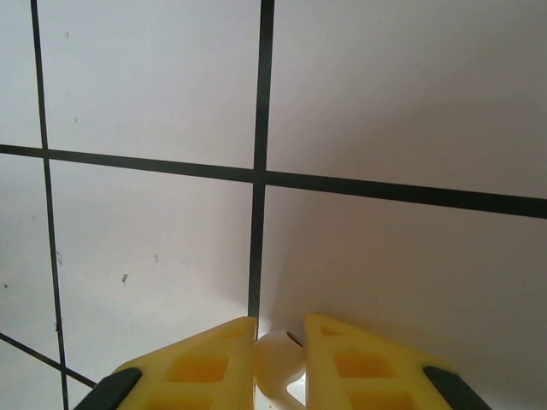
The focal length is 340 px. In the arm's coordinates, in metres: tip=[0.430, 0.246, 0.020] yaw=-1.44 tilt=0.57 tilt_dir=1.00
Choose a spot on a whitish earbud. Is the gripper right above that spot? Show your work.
Whitish earbud: pixel (278, 361)
Spot straight below the gripper: (280, 333)
Error right in the picture ≈ 0.001 m
Error up in the picture ≈ -0.007 m
Picture right, in the arm's axes = (cos(yaw), sin(yaw)) = (cos(-1.44), sin(-1.44)) = (0.130, -0.991)
Picture up, in the arm's axes = (-sin(yaw), cos(yaw)) = (0.991, 0.130)
Move = error right × picture right + error up × picture up = 0.001 × (0.130, -0.991) + (-0.007) × (0.991, 0.130) = (-0.007, -0.002) m
Target = tip + move = (0.430, 0.246) + (-0.007, -0.002) = (0.423, 0.244) m
Distance to move = √((-0.007)² + (-0.002)²) = 0.007 m
Lined up (within 0.02 m)? 0.007 < 0.02, so yes
